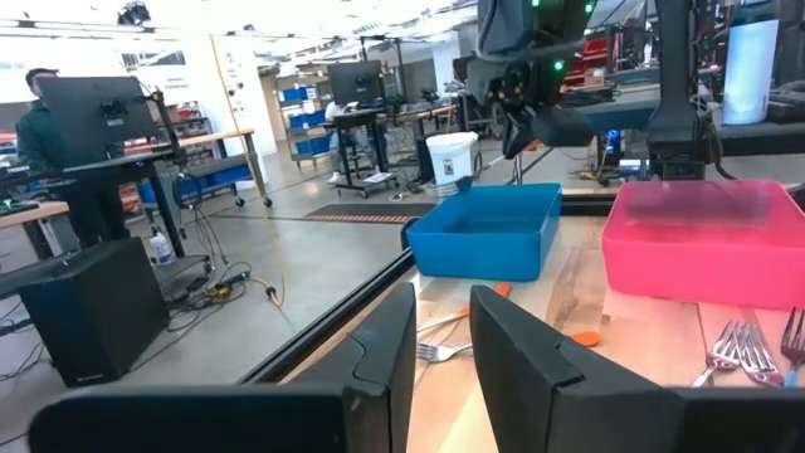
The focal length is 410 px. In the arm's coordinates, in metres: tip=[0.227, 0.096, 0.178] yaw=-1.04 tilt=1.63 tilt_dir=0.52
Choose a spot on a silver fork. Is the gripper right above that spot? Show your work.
Silver fork: at (432, 352)
Spot straight below the gripper: below the picture
Error right in the picture ≈ -0.013 m
Error up in the picture ≈ 0.260 m
Picture right, in the arm's axes = (cos(yaw), sin(yaw)) = (cos(-1.04), sin(-1.04)) = (0.506, -0.862)
Picture up, in the arm's axes = (-sin(yaw), cos(yaw)) = (0.862, 0.506)
Move = error right × picture right + error up × picture up = -0.013 × (0.506, -0.862) + 0.260 × (0.862, 0.506) = (0.218, 0.143) m
Goal = tip + move = (0.227, 0.096) + (0.218, 0.143) = (0.445, 0.239) m
Length of the move = √(0.218² + 0.143²) = 0.261 m
Lined up (within 0.02 m)? 0.261 ≥ 0.02, so no
